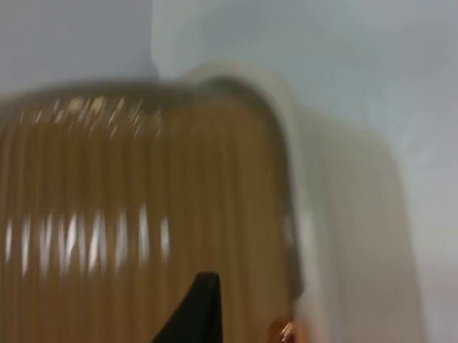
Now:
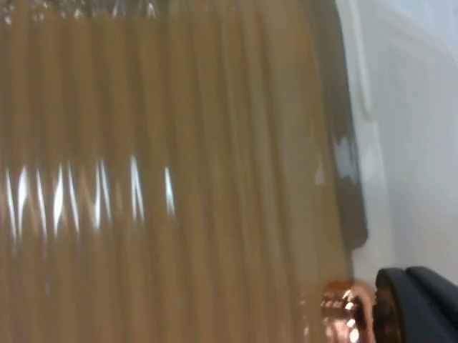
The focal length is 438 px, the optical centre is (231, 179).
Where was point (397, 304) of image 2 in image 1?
on the gripper
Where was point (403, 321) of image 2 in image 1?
on the gripper
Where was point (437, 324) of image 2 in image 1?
on the gripper
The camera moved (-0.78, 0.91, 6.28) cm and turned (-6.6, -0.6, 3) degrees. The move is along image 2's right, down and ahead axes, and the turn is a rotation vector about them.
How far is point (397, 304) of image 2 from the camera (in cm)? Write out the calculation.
Match in image 1: it moves with the camera, so can't triangulate
Depth ≈ 12.0 cm
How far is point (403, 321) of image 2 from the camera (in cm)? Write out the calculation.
Match in image 1: it moves with the camera, so can't triangulate
Depth ≈ 11.5 cm
